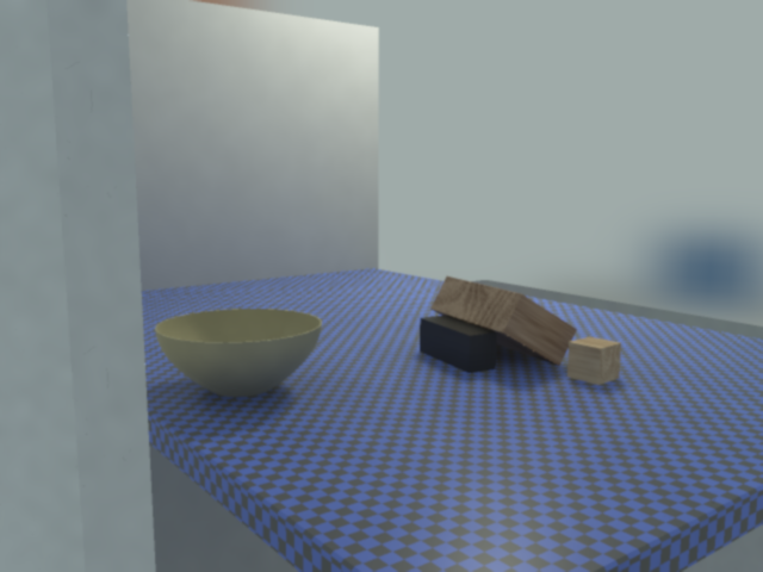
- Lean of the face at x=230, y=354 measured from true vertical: 16°
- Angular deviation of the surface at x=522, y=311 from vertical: 0°
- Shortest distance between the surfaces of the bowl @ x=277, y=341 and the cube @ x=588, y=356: 24.9 cm
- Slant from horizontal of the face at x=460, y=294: 60°
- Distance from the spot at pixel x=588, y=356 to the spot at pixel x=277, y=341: 30.7 cm
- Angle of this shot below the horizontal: 9°
